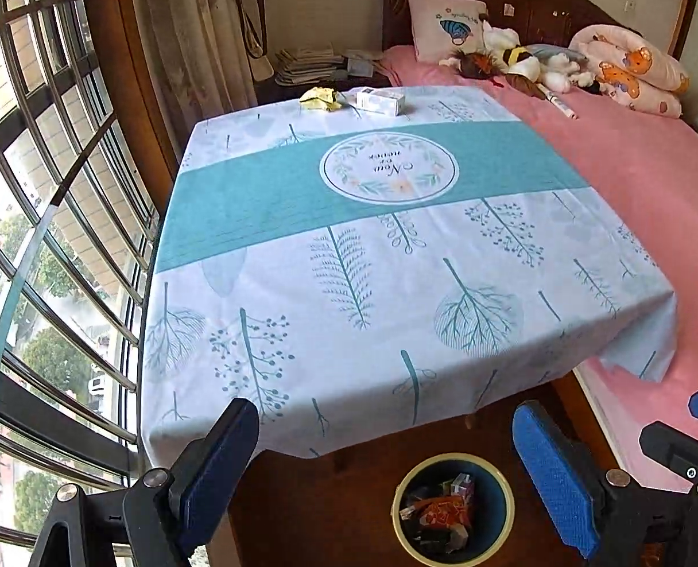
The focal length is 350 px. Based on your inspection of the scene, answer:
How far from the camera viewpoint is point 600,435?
1.943 ft

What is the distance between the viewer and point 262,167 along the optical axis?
52.7 centimetres

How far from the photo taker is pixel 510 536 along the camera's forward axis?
66.5 cm

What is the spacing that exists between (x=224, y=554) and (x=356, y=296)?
647 mm

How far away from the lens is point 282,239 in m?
0.418

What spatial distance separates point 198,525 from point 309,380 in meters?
0.239

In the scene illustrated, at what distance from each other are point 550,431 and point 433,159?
49.1cm

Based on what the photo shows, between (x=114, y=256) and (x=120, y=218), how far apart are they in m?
0.116

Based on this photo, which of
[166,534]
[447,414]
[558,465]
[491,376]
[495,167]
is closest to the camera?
[166,534]

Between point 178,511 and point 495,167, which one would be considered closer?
point 178,511

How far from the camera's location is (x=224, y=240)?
42.7 centimetres

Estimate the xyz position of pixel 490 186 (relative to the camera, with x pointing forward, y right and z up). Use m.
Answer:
(0.468, 0.200, 0.143)

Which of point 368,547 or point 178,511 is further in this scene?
point 368,547

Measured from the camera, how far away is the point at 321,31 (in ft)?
4.422

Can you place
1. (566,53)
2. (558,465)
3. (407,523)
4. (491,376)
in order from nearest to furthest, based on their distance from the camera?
(558,465), (491,376), (407,523), (566,53)

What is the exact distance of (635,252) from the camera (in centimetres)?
37.9

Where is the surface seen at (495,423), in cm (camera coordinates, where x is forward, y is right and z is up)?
(87.3, 40.6, -39.0)

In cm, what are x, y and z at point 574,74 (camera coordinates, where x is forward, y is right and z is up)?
(123.8, 105.6, 106.4)

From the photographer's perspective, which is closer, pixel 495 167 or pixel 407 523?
pixel 495 167

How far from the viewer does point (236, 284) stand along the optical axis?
14.93 inches

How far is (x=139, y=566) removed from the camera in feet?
0.142

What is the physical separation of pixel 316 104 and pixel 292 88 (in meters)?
0.759

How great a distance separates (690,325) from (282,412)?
0.732m
